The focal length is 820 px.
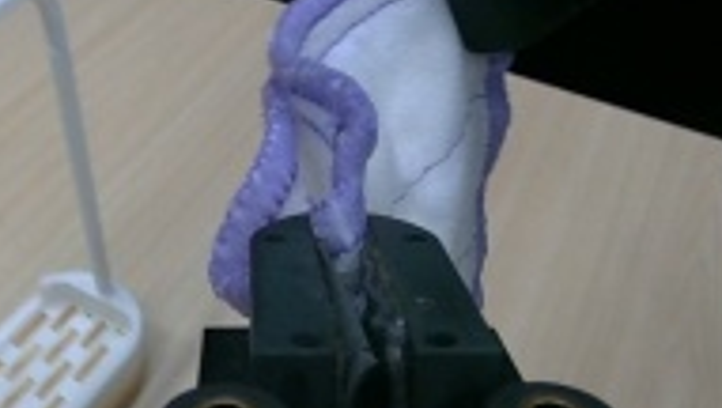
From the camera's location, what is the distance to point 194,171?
0.48 metres

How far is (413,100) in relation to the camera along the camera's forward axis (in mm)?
158

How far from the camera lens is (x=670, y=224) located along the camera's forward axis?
49.0 centimetres

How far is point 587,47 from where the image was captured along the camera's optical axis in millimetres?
1168

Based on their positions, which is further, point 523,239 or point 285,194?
point 523,239

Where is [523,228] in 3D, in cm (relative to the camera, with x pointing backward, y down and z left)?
(-47.5, 1.4, -9.0)

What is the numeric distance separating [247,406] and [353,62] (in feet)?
0.32

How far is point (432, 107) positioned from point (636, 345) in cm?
30.7

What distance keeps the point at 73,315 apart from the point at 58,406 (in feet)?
0.17

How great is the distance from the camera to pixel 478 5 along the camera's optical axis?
0.517 feet

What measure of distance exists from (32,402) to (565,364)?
0.25 metres

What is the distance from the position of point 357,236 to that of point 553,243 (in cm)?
38.2

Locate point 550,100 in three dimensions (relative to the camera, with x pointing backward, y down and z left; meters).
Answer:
(-0.561, -0.068, -0.123)

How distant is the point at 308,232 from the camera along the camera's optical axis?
0.325 feet

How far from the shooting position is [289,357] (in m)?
0.07

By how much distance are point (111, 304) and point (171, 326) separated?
0.04m

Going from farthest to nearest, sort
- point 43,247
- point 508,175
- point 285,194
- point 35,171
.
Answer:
point 508,175 > point 35,171 > point 43,247 > point 285,194

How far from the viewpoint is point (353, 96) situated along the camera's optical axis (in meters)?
0.12

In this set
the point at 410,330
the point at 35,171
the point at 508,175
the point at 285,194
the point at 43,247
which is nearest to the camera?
the point at 410,330

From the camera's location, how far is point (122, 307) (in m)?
0.37

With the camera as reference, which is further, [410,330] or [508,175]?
[508,175]

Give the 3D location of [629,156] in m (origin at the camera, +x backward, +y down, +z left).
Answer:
(-0.529, -0.029, -0.165)

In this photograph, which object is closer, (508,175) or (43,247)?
(43,247)
